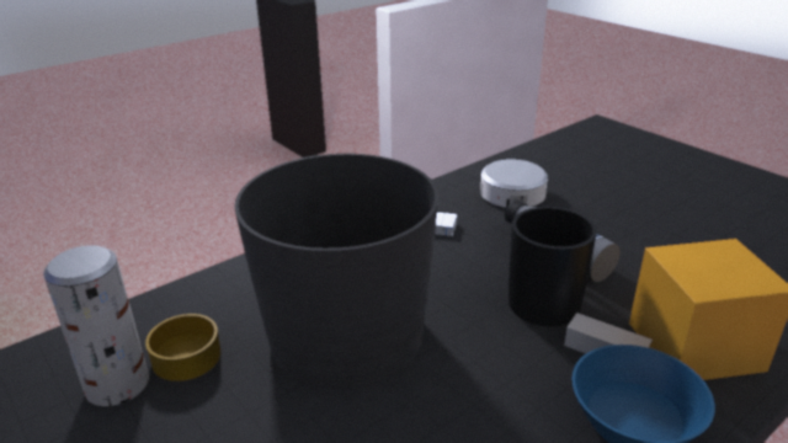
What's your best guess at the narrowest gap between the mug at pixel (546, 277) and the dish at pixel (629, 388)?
3 inches

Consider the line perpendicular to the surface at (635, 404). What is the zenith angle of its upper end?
0°

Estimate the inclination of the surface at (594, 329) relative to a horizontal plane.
1°

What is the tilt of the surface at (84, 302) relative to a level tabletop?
90°

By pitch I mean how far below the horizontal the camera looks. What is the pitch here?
31°

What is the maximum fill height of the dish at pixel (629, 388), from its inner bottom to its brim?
1 inch

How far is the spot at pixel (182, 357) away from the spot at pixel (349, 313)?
6 inches

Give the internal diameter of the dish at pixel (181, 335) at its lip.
2 inches

